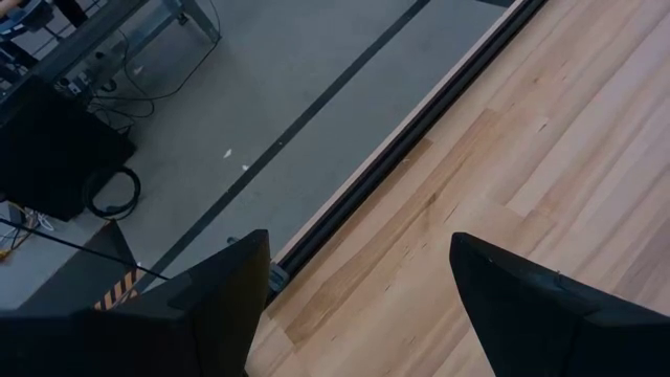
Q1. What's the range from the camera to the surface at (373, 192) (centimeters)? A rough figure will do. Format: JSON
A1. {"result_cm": 43}

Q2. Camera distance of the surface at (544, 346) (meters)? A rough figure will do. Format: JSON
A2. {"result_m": 0.07}

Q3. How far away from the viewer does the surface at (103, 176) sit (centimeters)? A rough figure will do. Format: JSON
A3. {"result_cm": 179}

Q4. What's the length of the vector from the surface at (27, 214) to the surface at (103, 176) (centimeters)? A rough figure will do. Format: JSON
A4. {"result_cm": 77}

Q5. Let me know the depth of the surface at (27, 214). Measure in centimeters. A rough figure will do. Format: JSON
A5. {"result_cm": 208}

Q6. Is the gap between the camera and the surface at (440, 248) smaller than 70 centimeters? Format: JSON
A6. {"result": true}

